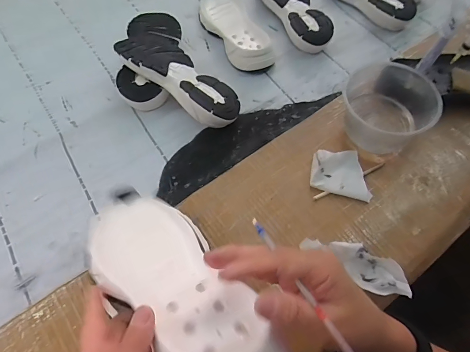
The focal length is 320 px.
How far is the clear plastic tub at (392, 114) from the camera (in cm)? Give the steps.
Opposite edges: (345, 108), (443, 108)
Actual size ≈ 14.8 cm
Apparent size = 443 - 345 = 98 px
Distance from the camera = focal length × actual size / apparent size = 320 × 14.8 / 98 = 48.3 cm
